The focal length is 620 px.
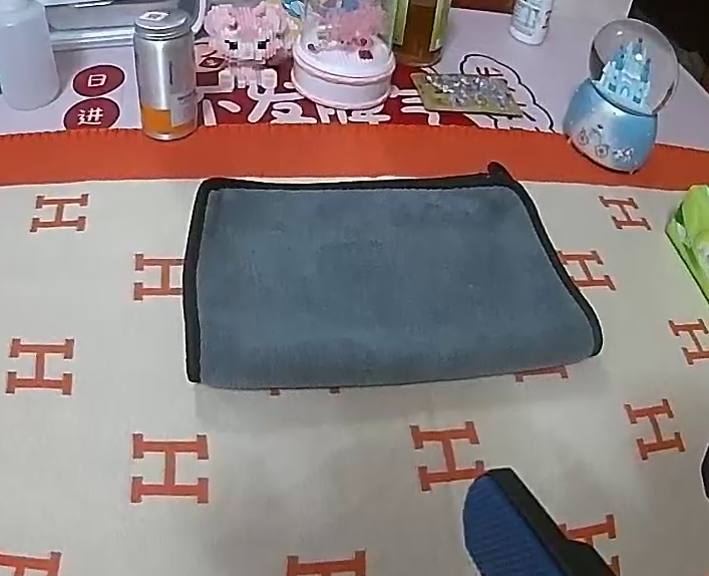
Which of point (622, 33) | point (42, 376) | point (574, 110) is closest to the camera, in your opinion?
point (42, 376)

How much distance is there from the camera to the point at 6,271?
1.353ft

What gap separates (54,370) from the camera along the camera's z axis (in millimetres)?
369

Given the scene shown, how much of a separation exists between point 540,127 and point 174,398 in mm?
484

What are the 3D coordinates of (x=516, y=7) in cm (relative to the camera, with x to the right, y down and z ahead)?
(23.5, -36.6, 75.0)

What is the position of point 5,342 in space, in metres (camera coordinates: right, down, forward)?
(-0.237, 0.038, 0.374)

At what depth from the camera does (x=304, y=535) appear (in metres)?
0.34

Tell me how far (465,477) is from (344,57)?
1.335ft

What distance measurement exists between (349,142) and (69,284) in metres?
0.28

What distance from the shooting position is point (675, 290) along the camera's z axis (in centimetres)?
51.7

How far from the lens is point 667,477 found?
0.40 meters

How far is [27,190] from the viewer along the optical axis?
1.539 feet

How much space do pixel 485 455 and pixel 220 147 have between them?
1.134ft

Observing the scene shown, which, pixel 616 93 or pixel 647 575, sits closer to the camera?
pixel 647 575

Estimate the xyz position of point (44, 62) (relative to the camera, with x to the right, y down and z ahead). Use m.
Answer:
(-0.295, -0.228, 0.525)

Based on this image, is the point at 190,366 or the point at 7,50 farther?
the point at 7,50

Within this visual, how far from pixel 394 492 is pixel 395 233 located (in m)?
0.20

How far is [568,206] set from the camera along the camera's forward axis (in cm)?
56.2

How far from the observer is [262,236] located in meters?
0.46

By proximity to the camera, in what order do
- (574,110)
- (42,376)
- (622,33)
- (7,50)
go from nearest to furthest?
(42,376)
(7,50)
(622,33)
(574,110)

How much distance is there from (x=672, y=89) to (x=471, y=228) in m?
0.29

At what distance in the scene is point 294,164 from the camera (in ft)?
1.76

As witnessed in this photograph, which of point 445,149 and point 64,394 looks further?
point 445,149
